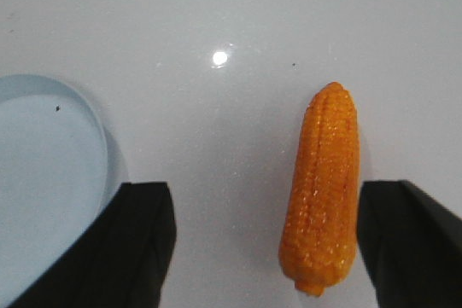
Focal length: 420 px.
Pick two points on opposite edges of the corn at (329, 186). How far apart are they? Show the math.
Actual span ≈ 13.3 cm
Opposite edges: (309, 293), (347, 91)
Span in pixels = √((347 - 309)² + (293 - 91)²) = 206 px
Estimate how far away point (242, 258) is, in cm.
29.0
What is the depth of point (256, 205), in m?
0.30
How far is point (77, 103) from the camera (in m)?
0.35
